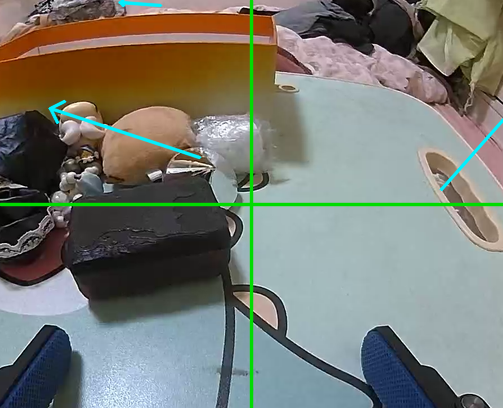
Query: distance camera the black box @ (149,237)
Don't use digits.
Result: eleven centimetres
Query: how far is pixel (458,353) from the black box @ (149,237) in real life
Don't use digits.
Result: twelve centimetres
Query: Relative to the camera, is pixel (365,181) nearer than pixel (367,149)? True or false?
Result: true
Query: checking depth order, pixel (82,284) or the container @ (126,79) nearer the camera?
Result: pixel (82,284)
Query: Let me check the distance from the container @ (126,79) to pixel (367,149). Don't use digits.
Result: sixteen centimetres
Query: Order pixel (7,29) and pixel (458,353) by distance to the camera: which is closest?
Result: pixel (458,353)
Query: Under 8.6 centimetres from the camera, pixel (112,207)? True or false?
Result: false
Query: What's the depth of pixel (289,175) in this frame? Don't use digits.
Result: nineteen centimetres
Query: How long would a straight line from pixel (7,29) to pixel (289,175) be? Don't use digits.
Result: one hundred fifty-seven centimetres
